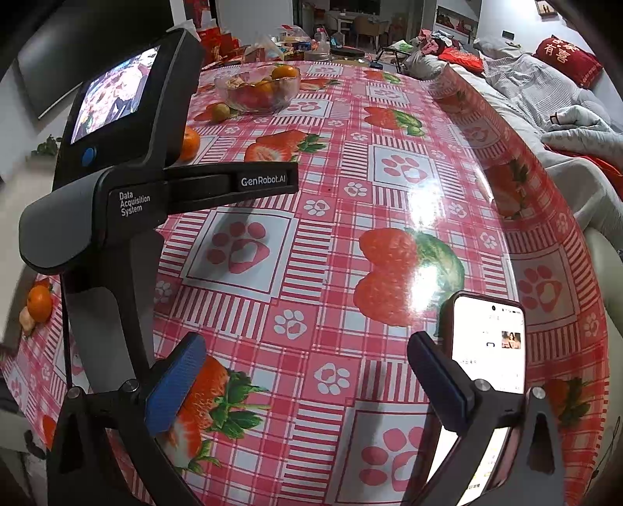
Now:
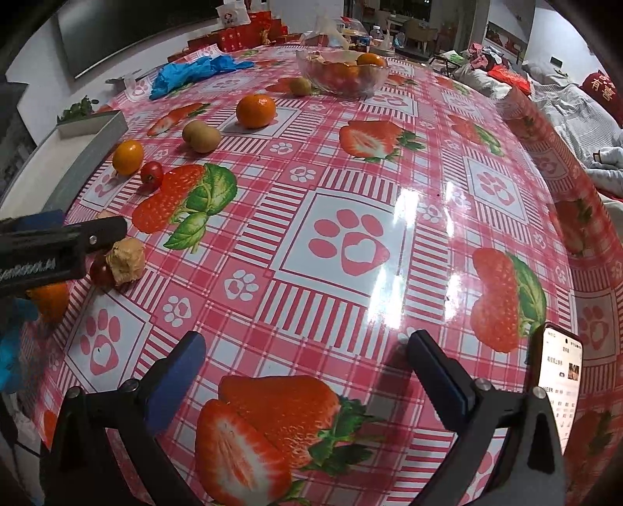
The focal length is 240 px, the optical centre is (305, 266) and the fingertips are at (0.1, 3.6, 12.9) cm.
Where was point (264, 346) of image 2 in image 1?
[175, 334]
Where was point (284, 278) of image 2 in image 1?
[188, 283]
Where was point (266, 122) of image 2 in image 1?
[186, 154]
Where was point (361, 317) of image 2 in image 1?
[241, 306]
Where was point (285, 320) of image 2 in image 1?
[189, 314]
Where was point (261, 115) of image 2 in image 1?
[183, 148]
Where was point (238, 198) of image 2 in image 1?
[161, 226]
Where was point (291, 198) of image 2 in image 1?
[197, 219]
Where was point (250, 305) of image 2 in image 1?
[167, 306]
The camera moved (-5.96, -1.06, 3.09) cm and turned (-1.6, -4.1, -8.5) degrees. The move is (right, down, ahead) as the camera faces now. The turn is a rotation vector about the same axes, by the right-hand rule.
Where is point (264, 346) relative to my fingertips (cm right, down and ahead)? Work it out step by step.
Same point in image 1: (175, 334)
Lens distortion: too large to triangulate
Depth ≈ 11.1 cm
Right of the camera ≈ -2.0 cm
Down from the camera ≈ 3.9 cm
Offset = (right, down, depth) - fingertips = (-2.0, 3.9, 11.1) - (0.1, 3.6, 12.9) = (-2.1, 0.3, -1.8) cm
Would closing now pinch that exact spot? maybe
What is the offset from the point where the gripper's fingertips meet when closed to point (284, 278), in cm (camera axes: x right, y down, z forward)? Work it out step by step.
Same point in image 1: (188, 283)
Lens distortion: too large to triangulate
Depth ≈ 12.8 cm
Right of the camera = (x - centre x) × depth / focal length = (284 - 305) × 12.8 / 240 = -1.1 cm
Down from the camera = (y - centre y) × depth / focal length = (278 - 266) × 12.8 / 240 = 0.6 cm
Offset = (right, down, depth) - fingertips = (-1.1, 0.6, 12.8) - (0.1, 3.6, 12.9) = (-1.2, -3.0, -0.1) cm
Would closing now pinch that exact spot? no
